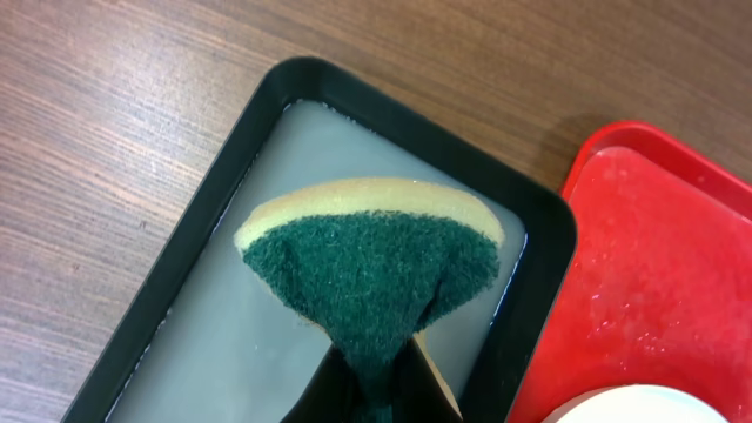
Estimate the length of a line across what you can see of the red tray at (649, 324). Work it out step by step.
Physical span ~ 17.4 cm
Edge pixels: (630, 122), (630, 383)
Apparent span = 383 - 122 = 261 px
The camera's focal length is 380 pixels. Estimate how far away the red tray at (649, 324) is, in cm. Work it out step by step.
Depth = focal length * physical span / apparent span = 380 * 17.4 / 261 = 25.3 cm
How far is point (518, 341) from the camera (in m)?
0.21
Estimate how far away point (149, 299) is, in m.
0.18
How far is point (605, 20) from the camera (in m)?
0.28
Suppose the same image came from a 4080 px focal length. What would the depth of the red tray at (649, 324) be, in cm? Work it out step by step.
Depth = focal length * physical span / apparent span = 4080 * 17.4 / 261 = 272.0 cm
